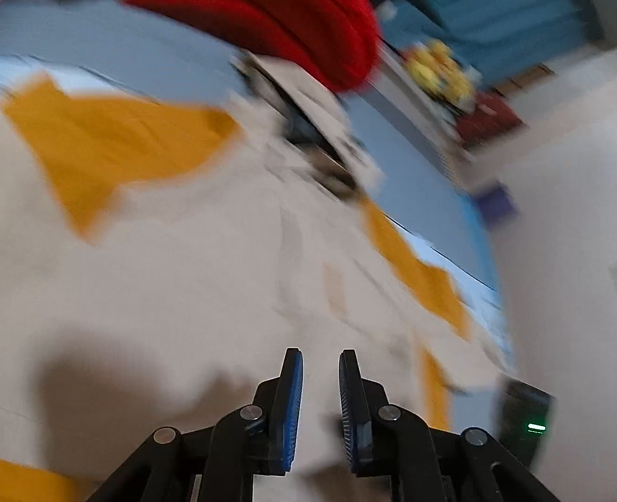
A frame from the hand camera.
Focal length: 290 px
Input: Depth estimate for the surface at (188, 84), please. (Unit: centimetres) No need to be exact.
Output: Somewhere near 32 cm.
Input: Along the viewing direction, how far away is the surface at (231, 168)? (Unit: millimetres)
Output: Estimated at 266 mm.
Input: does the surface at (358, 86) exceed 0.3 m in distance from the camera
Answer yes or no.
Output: Yes
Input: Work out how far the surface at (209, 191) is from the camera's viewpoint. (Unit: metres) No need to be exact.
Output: 0.24 m, roughly.
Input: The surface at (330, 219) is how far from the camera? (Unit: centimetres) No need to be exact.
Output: Approximately 37 cm.
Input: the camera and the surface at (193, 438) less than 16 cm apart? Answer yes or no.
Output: Yes
